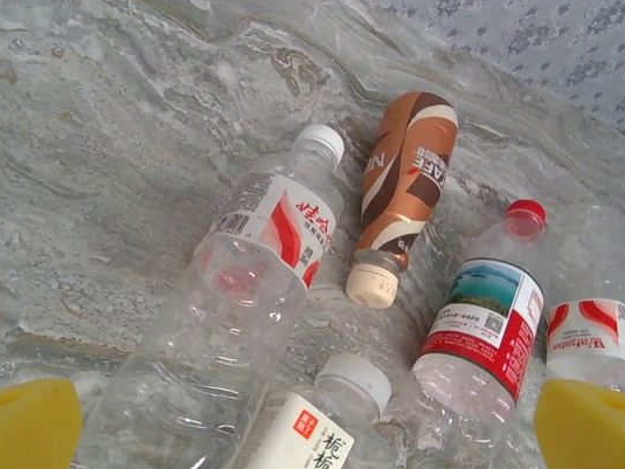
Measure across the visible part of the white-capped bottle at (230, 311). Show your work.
Actual size ≈ 5.7 cm
Opposite edges: (180, 279), (284, 345)
Size in pixels = sqrt((284 - 180)^2 + (345 - 279)^2) = 123 px
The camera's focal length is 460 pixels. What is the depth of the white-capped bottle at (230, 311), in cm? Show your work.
Depth = focal length * actual size / size in pixels = 460 * 5.7 / 123 = 21.3 cm
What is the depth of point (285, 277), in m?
0.219
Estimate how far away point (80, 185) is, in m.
0.253
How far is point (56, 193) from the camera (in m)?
0.245
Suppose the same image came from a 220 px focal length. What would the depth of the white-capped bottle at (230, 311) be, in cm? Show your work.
Depth = focal length * actual size / size in pixels = 220 * 5.7 / 123 = 10.2 cm
